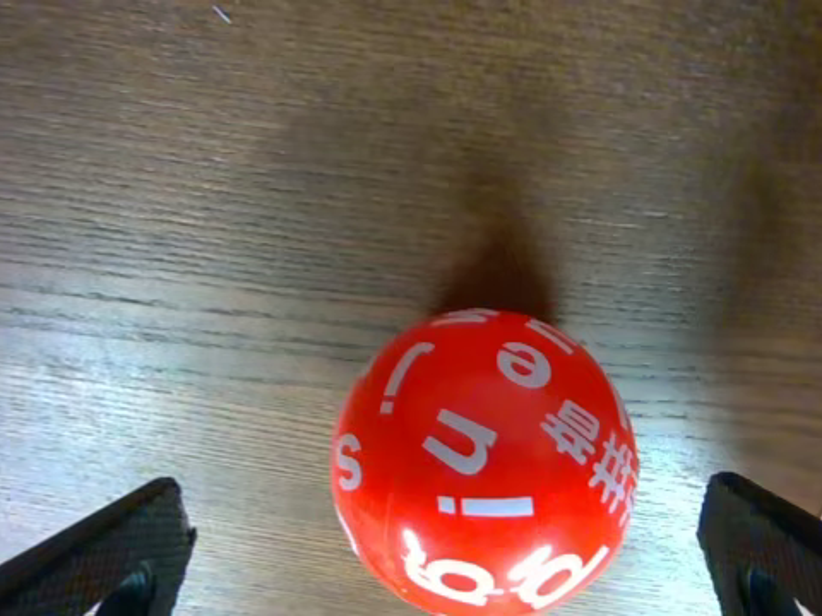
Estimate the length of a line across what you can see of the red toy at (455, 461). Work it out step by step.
Physical size: about 5.9 cm
Endpoints: (333, 461), (637, 461)
Apparent size = 637 - 333 = 304 px
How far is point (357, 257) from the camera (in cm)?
14.1
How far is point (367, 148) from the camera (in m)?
0.129
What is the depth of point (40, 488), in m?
0.182
